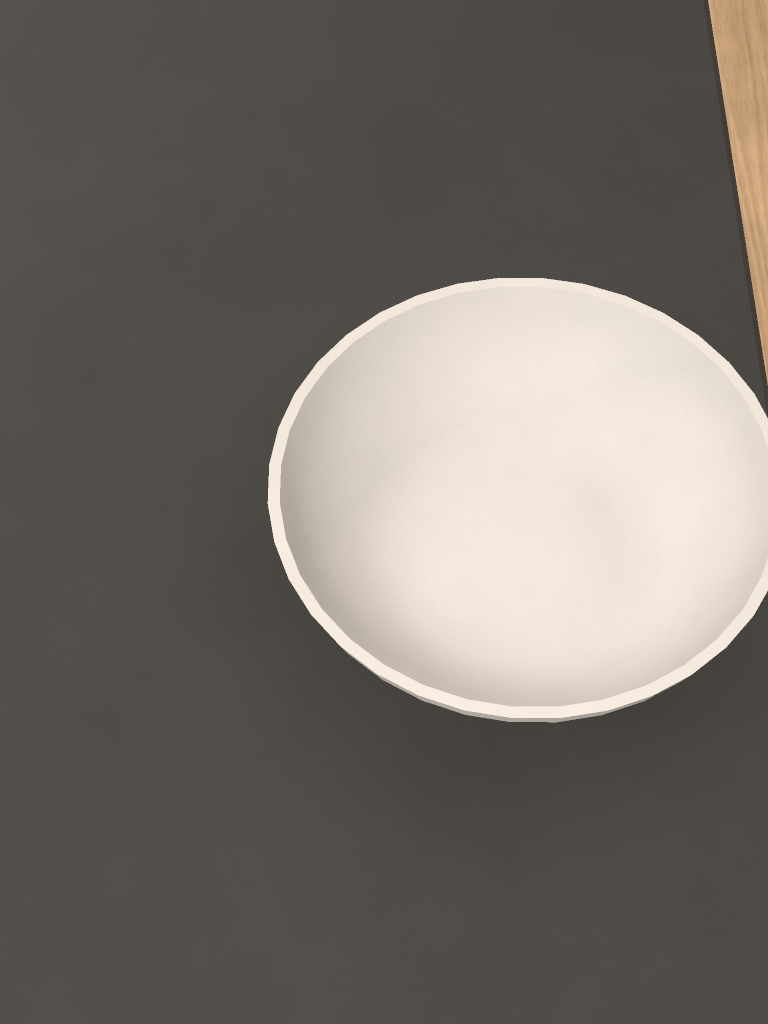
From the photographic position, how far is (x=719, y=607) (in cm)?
53.7

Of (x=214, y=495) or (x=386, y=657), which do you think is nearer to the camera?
(x=386, y=657)

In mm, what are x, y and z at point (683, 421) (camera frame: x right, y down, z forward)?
(79, -24, 569)

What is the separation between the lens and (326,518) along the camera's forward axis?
0.556 metres

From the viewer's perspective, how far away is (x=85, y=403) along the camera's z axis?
1.948 feet

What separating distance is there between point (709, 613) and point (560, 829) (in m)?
0.065

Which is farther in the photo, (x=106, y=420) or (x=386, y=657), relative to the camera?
(x=106, y=420)

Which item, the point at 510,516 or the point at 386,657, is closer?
the point at 386,657

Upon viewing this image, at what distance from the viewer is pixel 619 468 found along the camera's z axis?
0.576 meters

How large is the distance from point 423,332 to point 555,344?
0.036 meters

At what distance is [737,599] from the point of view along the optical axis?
53.2 cm

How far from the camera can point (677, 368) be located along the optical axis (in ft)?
1.864

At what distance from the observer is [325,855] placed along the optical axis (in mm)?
524

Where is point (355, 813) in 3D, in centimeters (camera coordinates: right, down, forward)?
(-0.7, 7.4, 53.0)

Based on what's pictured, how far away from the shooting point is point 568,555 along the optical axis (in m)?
0.563

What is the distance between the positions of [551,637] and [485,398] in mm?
72

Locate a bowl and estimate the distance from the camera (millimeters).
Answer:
(524, 499), 572 millimeters

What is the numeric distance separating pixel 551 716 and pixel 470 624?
2.11 inches
